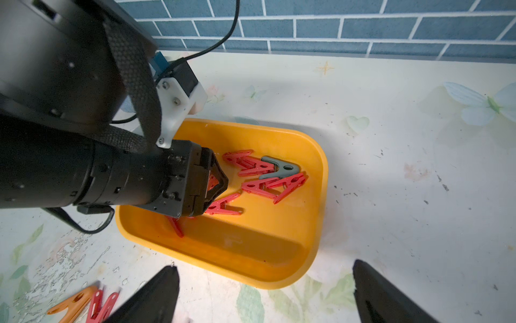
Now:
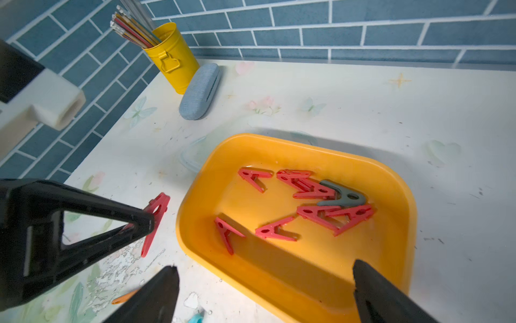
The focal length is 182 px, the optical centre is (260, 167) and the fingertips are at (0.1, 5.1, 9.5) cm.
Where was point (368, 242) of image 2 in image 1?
[301, 205]
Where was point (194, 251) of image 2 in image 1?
[146, 239]
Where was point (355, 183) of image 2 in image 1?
[290, 156]
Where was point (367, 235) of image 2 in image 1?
[300, 198]
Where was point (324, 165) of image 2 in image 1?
[263, 142]
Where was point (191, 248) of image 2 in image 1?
[142, 237]
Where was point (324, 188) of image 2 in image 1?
[264, 163]
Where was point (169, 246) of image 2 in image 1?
[115, 242]
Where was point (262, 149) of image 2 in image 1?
[206, 133]
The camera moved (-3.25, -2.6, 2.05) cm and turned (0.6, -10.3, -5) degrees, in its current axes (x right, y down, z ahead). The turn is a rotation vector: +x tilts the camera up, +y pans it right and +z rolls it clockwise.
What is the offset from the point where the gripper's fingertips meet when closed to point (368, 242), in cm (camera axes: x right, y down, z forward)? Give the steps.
In image 1: (301, 205)
Lens distortion: small
With the camera's turn undone = (301, 205) rotated by (-0.6, 10.3, 5) degrees = (333, 214)
Parallax in x = 333 − 368 = -35 px
Pixels from centre = 333 − 260 = 73 px
Depth = (focal length × move right − pixels from centre × move ahead) ÷ parallax = (182 × (-3.25) − 73 × 2.05) ÷ (-35) = (-591.5 − 149.65) ÷ (-35) = -741.15 ÷ (-35) = 21.2 cm
Right of the camera ≈ 12.6 cm
Down from the camera ≈ 8.2 cm
From the fingertips = (right, down, depth) − fingertips = (12.6, 8.2, 21.2) − (0.1, 5.1, 9.5) = (12.5, 3.1, 11.7) cm
Would the fingertips close on that exact spot? no
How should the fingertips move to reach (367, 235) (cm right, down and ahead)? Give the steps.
In image 1: (300, 198)
Lens distortion: small
With the camera's turn undone = (300, 198) rotated by (-0.6, 10.3, 5) degrees = (333, 207)
Parallax in x = 333 − 367 = -34 px
Pixels from centre = 333 − 260 = 73 px
Depth = (focal length × move right − pixels from centre × move ahead) ÷ parallax = (182 × (-3.25) − 73 × 2.05) ÷ (-34) = (-591.5 − 149.65) ÷ (-34) = -741.15 ÷ (-34) = 21.8 cm
Right of the camera ≈ 12.9 cm
Down from the camera ≈ 7.6 cm
From the fingertips = (right, down, depth) − fingertips = (12.9, 7.6, 21.8) − (0.1, 5.1, 9.5) = (12.8, 2.5, 12.3) cm
Would the fingertips close on that exact spot? no
